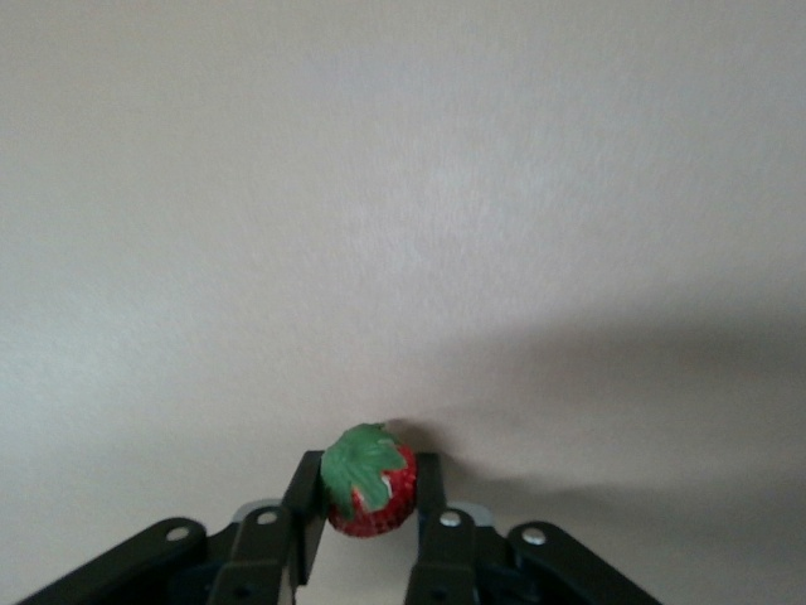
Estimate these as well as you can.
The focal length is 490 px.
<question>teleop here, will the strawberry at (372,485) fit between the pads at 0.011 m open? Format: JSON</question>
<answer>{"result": false}</answer>
